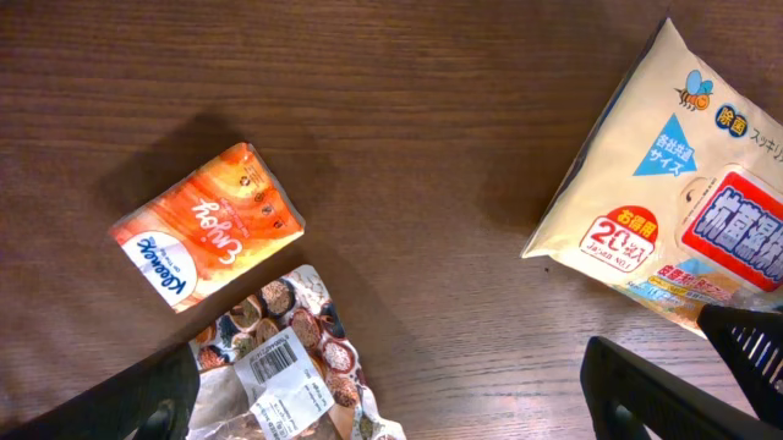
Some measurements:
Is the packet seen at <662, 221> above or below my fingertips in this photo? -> above
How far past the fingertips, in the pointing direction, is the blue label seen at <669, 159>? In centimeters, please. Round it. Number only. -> 13
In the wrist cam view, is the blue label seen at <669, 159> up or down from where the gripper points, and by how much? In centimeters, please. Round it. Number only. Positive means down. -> -1
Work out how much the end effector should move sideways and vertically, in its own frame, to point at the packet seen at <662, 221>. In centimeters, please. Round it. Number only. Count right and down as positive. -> [+15, +2]
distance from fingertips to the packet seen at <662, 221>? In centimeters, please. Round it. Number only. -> 19
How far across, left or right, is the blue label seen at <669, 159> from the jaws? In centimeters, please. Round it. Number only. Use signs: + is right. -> +15
